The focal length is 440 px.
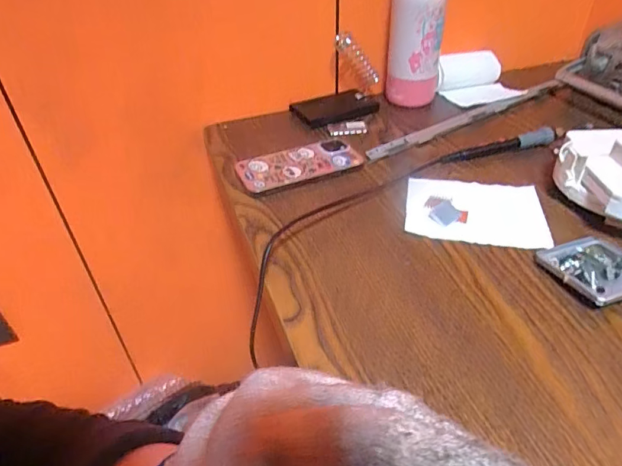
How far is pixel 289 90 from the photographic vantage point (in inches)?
22.68

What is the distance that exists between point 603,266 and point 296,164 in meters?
0.310

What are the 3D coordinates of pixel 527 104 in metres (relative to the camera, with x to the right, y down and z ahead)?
(0.292, -0.174, 0.595)

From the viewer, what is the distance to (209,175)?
698 mm

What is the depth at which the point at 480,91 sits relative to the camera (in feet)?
2.044

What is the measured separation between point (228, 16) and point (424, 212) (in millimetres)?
258

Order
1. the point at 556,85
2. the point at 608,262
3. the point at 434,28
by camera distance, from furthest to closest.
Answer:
the point at 556,85, the point at 434,28, the point at 608,262

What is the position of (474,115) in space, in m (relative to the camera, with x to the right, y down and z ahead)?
(0.208, -0.150, 0.561)

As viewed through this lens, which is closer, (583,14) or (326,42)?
(326,42)

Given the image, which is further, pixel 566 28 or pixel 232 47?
pixel 566 28

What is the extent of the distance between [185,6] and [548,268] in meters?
0.384

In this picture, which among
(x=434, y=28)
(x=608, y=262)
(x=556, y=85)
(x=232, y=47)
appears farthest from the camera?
(x=556, y=85)

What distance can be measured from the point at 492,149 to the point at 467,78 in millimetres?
185

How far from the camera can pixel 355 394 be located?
125 millimetres

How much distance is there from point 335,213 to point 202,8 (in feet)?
0.721

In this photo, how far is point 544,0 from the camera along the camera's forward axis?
0.642 m

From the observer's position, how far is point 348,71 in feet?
1.934

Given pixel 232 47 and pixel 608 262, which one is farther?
pixel 232 47

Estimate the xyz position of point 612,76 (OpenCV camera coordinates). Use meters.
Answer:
(0.377, -0.196, 0.551)

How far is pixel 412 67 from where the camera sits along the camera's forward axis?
0.550 meters

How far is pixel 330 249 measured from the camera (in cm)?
41.2

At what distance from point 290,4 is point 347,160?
6.65 inches

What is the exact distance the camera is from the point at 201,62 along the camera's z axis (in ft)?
1.606
